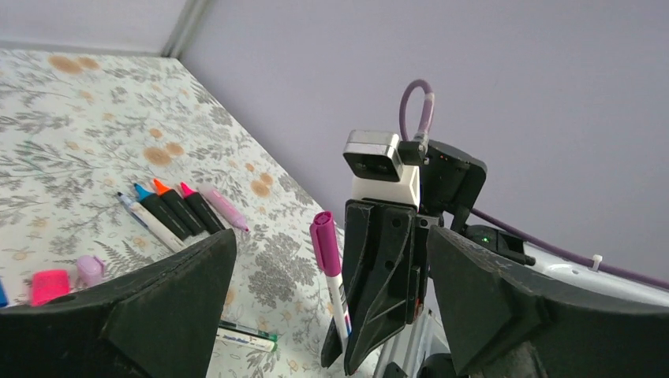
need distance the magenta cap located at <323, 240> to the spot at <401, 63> Estimated: 51 centimetres.
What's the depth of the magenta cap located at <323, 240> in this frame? Estimated at 19 centimetres.
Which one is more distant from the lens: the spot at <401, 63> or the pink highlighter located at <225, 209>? The farther one is the spot at <401, 63>.
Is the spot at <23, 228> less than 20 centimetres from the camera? nope
